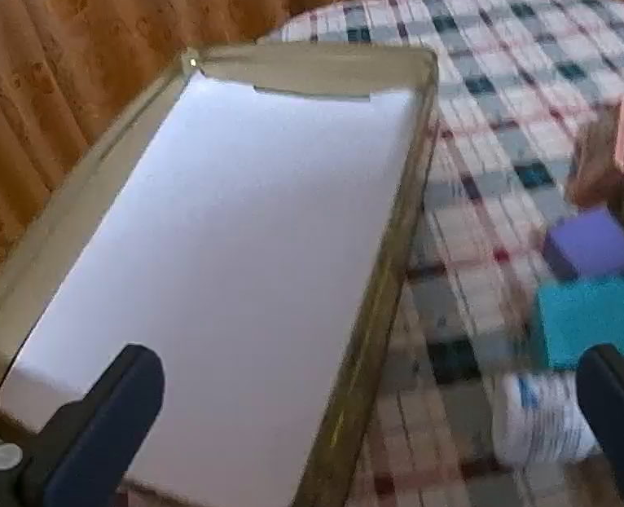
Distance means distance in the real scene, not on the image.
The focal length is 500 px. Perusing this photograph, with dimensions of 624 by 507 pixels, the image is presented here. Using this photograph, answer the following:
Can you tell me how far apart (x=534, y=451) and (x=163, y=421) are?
0.156 m

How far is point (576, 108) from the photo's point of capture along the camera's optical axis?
310 mm

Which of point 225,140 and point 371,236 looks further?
point 225,140

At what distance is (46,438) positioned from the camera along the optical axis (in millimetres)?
77

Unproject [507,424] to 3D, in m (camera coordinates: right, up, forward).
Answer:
(0.069, -0.063, 0.164)

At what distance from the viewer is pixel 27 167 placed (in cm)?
87.2

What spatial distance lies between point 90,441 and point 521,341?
7.61 inches

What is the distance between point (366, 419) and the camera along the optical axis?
0.655 feet

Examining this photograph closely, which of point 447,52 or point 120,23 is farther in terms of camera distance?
point 120,23

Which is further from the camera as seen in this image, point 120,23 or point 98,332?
point 120,23

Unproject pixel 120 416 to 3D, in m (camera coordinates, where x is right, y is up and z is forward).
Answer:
(-0.039, -0.033, 0.092)

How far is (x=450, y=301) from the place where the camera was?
239mm

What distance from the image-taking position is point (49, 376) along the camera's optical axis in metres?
0.235

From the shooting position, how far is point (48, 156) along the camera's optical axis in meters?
0.779

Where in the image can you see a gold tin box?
[383, 302]

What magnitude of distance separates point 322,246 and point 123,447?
7.18 inches

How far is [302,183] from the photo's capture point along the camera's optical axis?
299 millimetres

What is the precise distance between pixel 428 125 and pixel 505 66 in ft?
0.522
